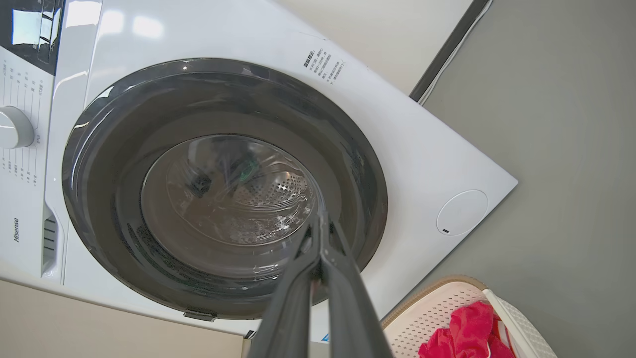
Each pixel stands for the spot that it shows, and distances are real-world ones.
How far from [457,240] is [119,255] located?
2.021 feet

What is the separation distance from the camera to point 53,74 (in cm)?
30.0

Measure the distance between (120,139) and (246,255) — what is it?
0.961ft

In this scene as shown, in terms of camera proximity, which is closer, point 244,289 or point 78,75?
point 78,75

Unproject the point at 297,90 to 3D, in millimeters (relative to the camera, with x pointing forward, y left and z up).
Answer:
(290, 23, 105)

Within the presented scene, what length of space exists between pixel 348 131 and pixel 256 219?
25.6 centimetres

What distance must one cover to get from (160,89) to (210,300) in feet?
1.31

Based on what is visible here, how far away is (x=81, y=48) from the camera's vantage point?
28.8 cm

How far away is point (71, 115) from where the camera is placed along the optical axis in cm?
32.1

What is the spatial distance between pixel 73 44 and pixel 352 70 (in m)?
0.35

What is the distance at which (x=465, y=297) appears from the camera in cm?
40.3

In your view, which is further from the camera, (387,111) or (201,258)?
(201,258)

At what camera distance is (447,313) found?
0.43 meters

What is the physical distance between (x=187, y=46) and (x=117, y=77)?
9.9cm

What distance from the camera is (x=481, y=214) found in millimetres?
459

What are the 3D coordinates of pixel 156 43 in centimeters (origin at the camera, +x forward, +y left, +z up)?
(27.2, 18.3, 15.6)

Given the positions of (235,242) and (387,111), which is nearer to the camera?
(387,111)

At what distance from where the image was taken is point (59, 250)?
0.41 m

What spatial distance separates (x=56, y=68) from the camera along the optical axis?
0.974 ft

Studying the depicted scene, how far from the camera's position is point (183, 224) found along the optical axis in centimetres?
44.4

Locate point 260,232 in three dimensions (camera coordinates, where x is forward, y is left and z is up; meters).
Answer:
(0.475, 0.109, -0.104)
